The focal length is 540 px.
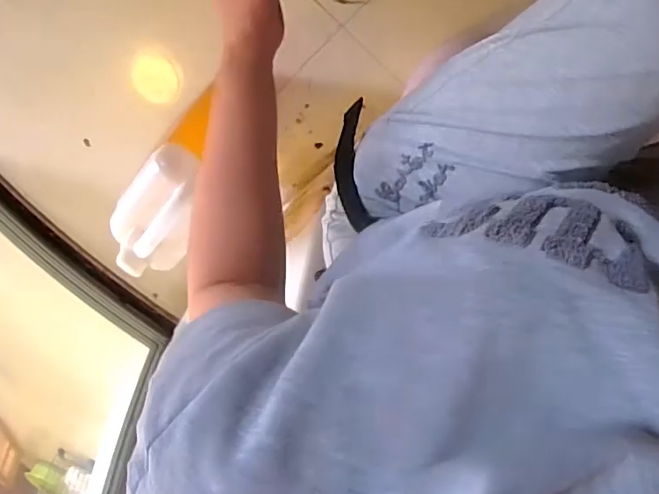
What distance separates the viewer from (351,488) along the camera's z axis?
16.1 centimetres

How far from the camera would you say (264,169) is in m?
0.406

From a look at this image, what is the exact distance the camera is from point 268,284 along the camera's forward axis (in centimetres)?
39.7

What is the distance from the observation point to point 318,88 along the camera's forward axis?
79.4 cm

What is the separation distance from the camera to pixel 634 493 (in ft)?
0.460

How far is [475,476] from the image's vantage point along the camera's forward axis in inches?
5.52

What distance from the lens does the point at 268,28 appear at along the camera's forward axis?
39.1 cm

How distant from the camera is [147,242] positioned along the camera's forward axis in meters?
0.653

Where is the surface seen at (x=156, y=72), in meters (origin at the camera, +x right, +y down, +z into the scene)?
(-0.320, -0.283, 0.881)

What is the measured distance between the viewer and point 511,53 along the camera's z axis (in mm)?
328
